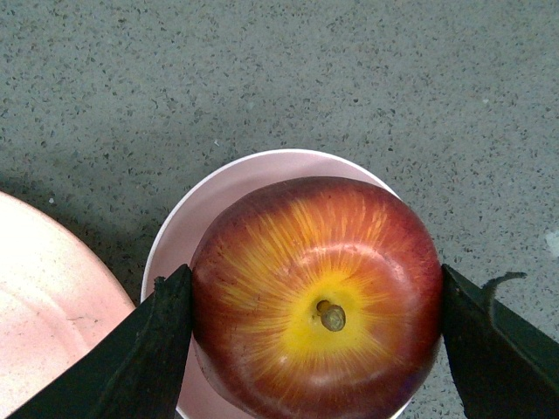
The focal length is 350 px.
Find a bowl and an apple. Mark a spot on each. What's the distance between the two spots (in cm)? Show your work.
Bowl: at (257, 170), depth ≈ 14.6 cm
Apple: at (317, 272), depth ≈ 8.6 cm
Difference across the image ≈ 3.8 cm
Depth difference = 14.6 - 8.6 = 6.0 cm
Straight-line distance = √(difference across the image² + depth difference²) = √(3.8² + 6.0²) = 7.1 cm
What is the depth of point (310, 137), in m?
0.200
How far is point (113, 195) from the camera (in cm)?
16.6
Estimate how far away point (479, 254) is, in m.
0.205
